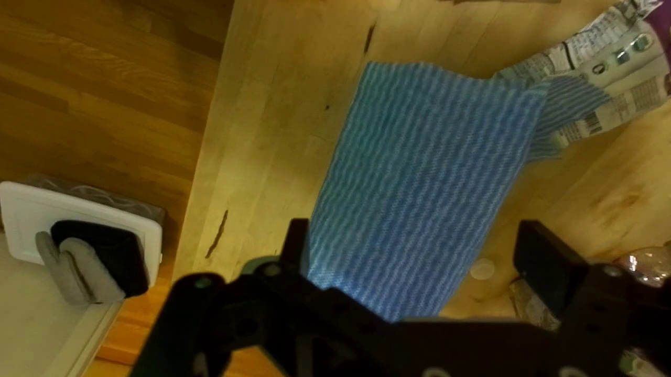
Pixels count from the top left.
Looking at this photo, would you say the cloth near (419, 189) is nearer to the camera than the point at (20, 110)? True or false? True.
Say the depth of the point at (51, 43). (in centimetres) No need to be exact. The depth is 123 centimetres.
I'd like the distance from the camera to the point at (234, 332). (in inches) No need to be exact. I'd say 4 inches.
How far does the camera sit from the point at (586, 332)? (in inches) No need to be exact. Its depth is about 3 inches.
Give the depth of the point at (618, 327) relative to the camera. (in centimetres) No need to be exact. Close to 8 centimetres.
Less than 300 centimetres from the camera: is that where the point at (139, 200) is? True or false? True.
